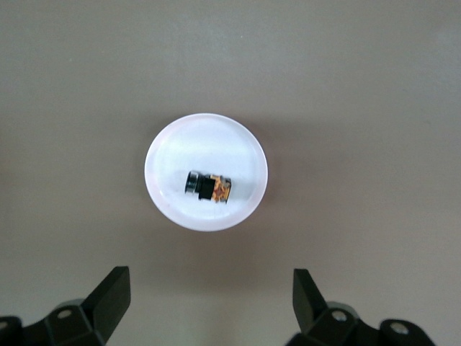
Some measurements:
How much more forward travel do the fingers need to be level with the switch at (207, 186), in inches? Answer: 10.0 in
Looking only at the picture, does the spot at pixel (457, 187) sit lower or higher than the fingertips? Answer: higher
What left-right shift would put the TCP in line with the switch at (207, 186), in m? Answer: 0.023 m left
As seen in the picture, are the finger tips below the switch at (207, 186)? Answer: yes
